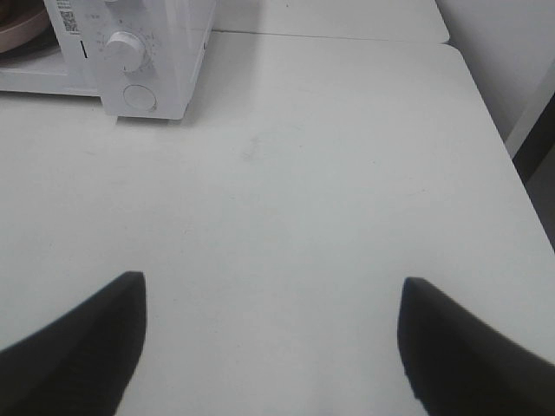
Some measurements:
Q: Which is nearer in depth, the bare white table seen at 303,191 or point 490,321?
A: Point 490,321.
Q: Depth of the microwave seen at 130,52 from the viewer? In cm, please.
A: ~43.9 centimetres.
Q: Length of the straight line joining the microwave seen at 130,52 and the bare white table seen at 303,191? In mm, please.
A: ~228 millimetres.
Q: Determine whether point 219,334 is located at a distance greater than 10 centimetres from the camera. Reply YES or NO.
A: YES.
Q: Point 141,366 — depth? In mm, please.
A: ~344 millimetres.
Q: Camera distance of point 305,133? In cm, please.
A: ~53.6 centimetres.
